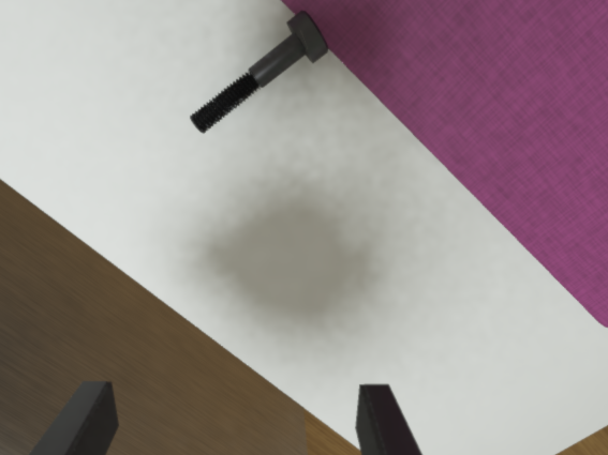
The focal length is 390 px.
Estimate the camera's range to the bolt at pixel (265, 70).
About 0.187 m.

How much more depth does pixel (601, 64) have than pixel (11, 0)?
About 0.034 m.

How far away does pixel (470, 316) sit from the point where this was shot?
About 0.275 m.

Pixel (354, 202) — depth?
About 0.238 m.

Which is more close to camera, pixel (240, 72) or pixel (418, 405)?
Pixel (240, 72).

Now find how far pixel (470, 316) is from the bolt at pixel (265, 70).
About 0.208 m.

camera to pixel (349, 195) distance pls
About 0.236 m.

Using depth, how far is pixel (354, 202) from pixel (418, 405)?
About 0.172 m.

